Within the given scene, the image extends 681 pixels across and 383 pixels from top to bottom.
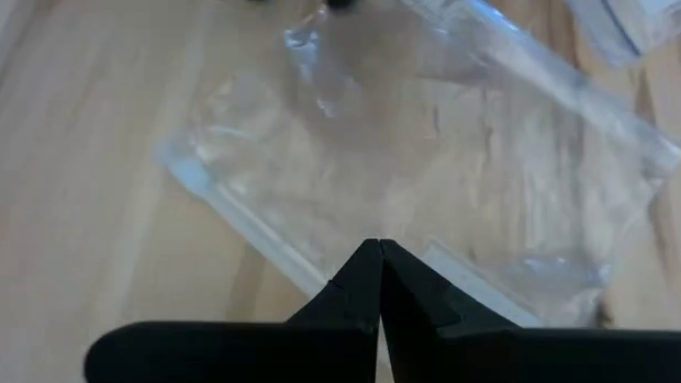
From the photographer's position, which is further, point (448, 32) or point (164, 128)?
point (448, 32)

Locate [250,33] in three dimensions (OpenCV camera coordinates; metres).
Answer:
(-0.042, -0.073, 0.165)

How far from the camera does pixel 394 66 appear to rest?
163mm

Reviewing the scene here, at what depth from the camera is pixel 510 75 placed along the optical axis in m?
0.165

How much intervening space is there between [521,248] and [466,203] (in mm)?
27

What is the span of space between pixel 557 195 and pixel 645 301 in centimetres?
5.0

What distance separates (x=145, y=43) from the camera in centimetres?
16.1

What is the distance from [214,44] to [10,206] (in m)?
0.103

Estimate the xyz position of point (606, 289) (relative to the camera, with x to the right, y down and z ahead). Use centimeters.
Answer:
(10.3, 3.8, 13.4)

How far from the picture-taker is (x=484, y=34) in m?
0.172

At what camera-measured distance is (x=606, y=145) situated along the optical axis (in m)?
0.155

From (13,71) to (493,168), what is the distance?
20.8 cm

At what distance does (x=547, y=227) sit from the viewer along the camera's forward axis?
5.57 inches

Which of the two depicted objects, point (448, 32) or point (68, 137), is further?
point (448, 32)

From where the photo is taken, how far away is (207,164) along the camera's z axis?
5.65 inches

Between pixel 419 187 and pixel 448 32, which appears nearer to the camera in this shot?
pixel 419 187

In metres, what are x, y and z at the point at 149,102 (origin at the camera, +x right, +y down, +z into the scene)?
(-0.081, -0.038, 0.151)

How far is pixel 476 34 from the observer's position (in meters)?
0.172

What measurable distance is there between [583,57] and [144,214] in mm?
210

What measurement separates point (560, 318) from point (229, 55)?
0.174 metres

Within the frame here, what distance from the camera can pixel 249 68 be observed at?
159 mm
